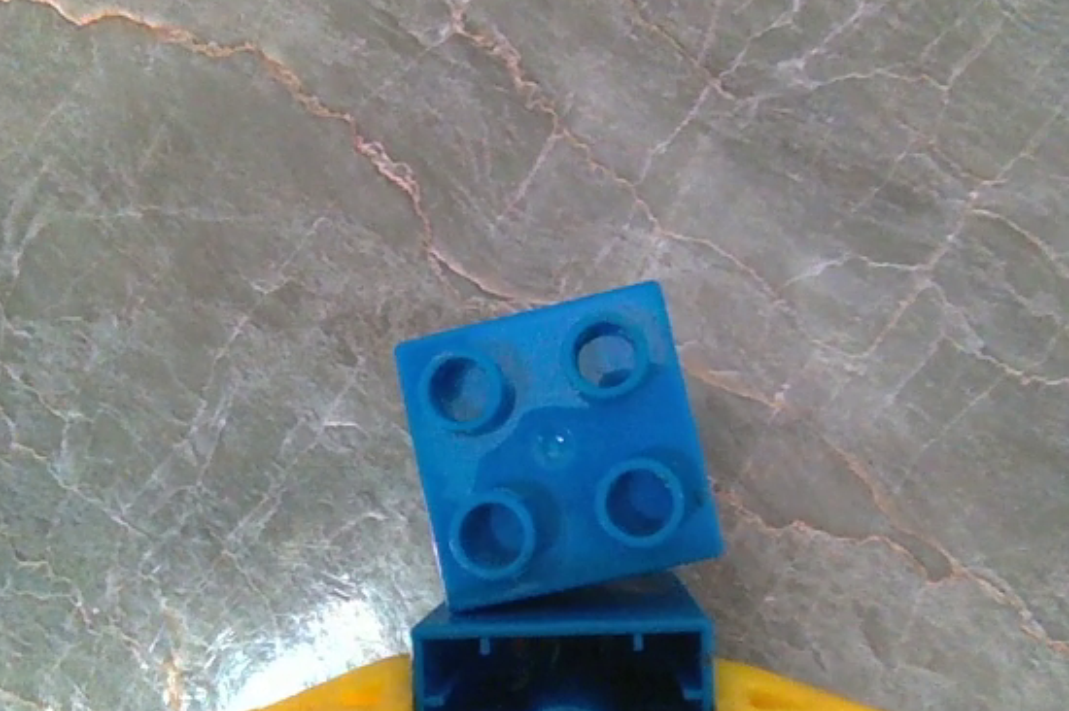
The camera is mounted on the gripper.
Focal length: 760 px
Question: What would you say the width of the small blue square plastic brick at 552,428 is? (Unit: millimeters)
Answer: 31

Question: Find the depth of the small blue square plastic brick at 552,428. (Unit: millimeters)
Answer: 84

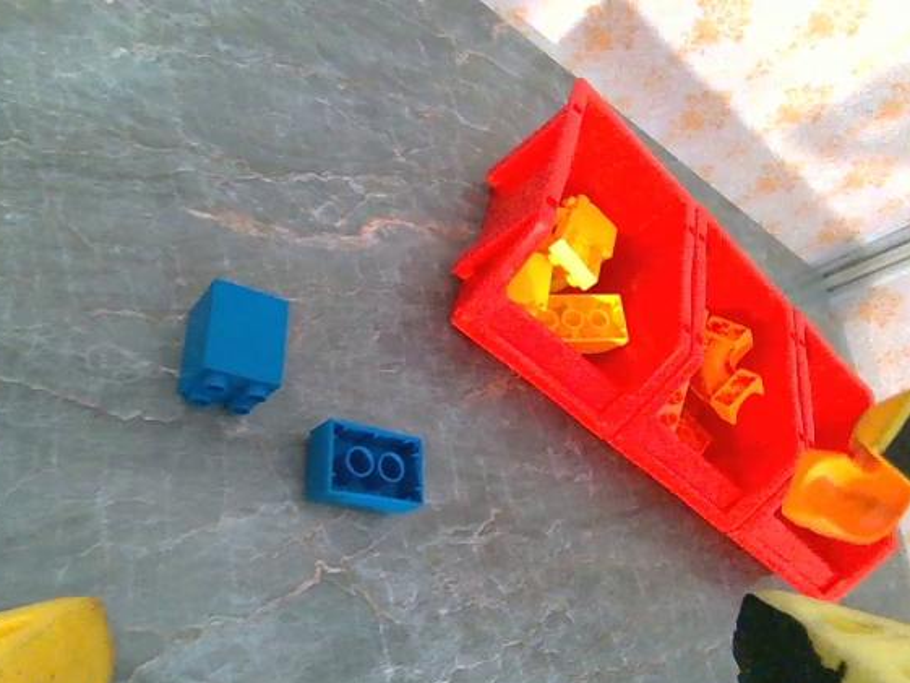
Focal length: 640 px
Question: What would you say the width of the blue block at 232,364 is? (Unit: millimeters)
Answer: 41

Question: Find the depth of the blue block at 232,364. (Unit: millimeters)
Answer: 239

